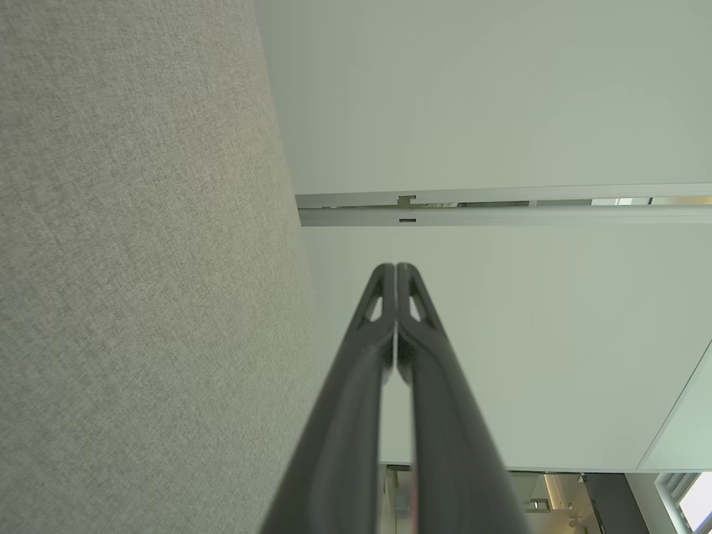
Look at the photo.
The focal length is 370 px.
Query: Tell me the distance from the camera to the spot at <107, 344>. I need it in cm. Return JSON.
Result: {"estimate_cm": 18.1}
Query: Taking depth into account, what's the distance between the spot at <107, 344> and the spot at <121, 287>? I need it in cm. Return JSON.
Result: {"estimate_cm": 2.8}
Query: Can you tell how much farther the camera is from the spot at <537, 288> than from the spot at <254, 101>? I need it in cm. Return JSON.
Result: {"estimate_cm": 48.2}
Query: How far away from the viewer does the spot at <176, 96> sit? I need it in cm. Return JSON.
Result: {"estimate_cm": 22.5}
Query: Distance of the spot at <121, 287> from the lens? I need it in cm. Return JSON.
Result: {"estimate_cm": 18.8}
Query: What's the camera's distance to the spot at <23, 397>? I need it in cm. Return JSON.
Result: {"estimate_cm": 14.6}
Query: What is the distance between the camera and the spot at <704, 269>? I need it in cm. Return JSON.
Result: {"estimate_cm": 72.8}
